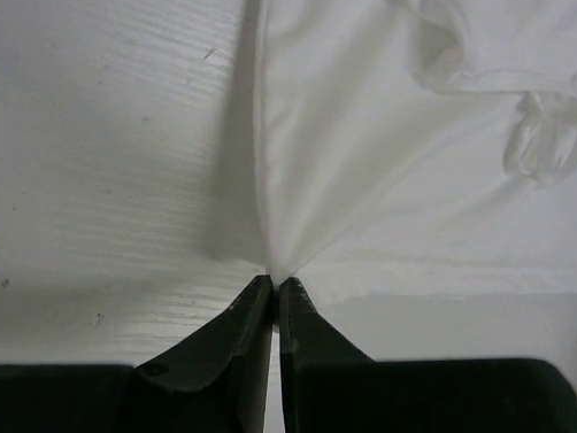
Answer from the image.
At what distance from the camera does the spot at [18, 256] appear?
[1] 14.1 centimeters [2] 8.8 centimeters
[1]
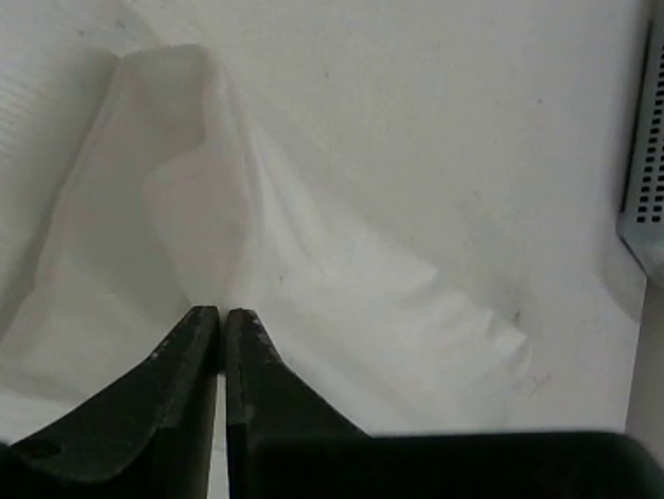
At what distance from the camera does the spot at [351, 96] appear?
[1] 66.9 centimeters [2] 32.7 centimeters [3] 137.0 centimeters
[2]
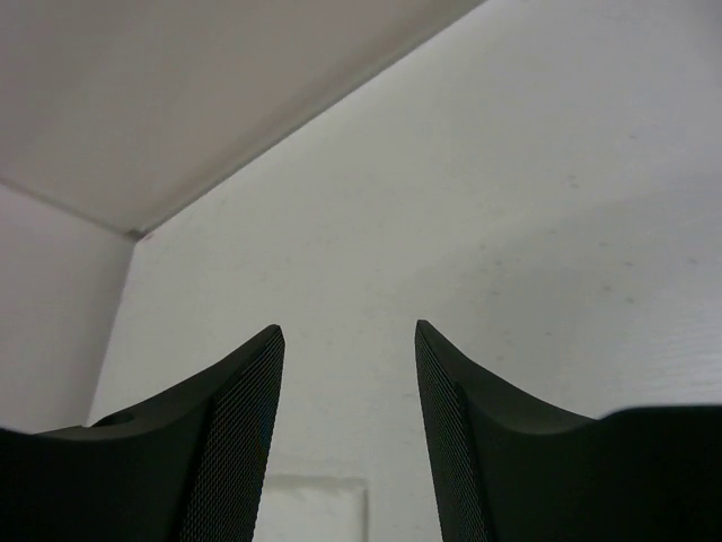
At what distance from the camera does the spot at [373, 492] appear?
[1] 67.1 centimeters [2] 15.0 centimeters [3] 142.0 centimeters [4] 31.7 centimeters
[4]
